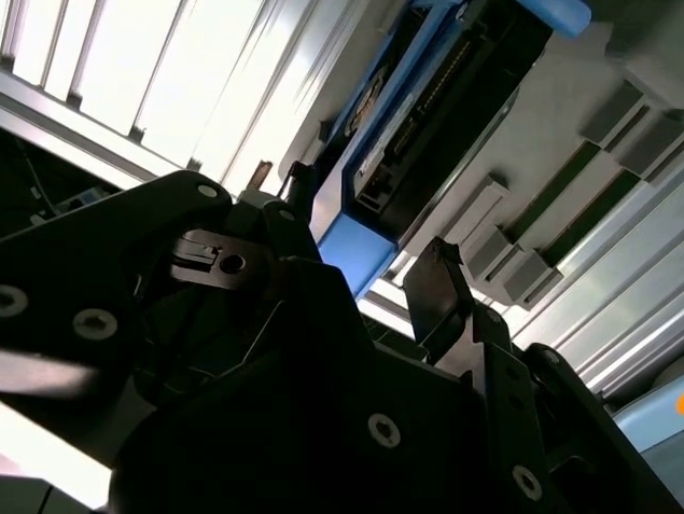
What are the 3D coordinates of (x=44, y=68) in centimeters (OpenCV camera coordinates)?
(-17.6, -11.2, 24.8)

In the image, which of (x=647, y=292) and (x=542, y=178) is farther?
(x=647, y=292)

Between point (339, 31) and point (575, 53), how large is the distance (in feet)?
0.44

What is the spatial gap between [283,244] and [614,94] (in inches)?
9.74

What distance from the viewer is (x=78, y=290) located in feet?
0.21

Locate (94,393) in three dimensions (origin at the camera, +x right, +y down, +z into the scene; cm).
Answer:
(-3.5, 1.9, 6.0)

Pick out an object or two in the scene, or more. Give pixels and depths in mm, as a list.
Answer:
- blue-railed grey disk (352, 240): 128 mm
- grey slotted fixture plate (546, 149): 266 mm

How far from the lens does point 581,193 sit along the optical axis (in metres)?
0.28

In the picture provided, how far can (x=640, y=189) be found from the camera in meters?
0.29

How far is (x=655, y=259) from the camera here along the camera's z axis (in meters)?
0.32

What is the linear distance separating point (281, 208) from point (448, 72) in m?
0.06

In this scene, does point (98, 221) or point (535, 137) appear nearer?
point (98, 221)

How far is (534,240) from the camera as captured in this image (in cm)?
29.7

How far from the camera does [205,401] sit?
64mm

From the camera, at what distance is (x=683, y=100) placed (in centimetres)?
12.2

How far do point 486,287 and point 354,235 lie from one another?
21.3 cm

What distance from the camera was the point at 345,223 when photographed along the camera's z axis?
0.12 m

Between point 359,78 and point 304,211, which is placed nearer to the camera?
point 304,211
